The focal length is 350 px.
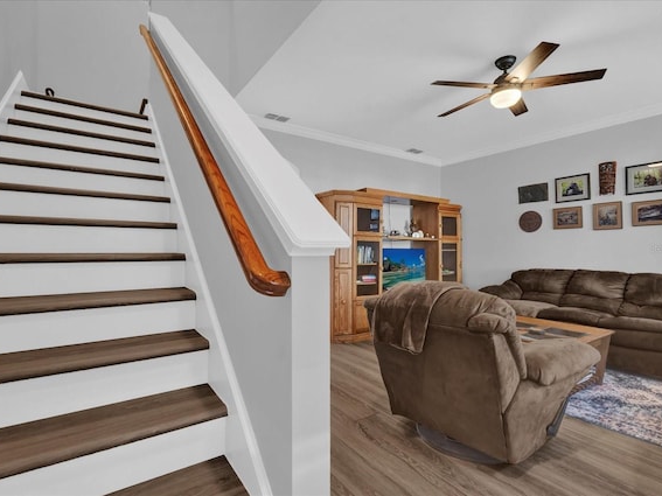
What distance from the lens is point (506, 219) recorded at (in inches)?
230

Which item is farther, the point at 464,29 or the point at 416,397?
the point at 464,29

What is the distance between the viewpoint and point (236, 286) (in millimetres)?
1301

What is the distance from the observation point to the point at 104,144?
258 centimetres

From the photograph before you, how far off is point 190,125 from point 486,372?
5.74 feet

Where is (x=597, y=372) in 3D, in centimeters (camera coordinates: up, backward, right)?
(-105, -306, 224)

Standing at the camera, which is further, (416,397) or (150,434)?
(416,397)

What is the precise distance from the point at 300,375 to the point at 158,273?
1.15 meters

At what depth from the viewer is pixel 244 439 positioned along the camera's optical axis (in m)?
1.20

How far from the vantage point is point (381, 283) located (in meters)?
5.07

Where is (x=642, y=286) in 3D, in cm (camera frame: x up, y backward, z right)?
(-44, -417, 356)

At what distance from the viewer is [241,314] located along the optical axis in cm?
127

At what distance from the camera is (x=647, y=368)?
3.36 meters

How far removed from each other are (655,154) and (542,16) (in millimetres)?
3053

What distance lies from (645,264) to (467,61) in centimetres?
346

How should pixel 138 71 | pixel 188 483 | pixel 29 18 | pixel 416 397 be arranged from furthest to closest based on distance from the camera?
pixel 138 71 → pixel 29 18 → pixel 416 397 → pixel 188 483

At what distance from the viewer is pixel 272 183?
1062mm

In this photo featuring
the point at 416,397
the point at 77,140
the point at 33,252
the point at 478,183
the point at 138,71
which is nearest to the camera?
the point at 33,252

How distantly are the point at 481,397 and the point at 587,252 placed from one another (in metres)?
4.29

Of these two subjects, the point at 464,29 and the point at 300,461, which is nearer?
the point at 300,461

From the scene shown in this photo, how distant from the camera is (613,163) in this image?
4755 millimetres

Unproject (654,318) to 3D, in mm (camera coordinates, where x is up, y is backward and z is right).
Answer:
(-748, -3893, 3444)

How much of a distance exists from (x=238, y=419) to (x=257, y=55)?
335 centimetres
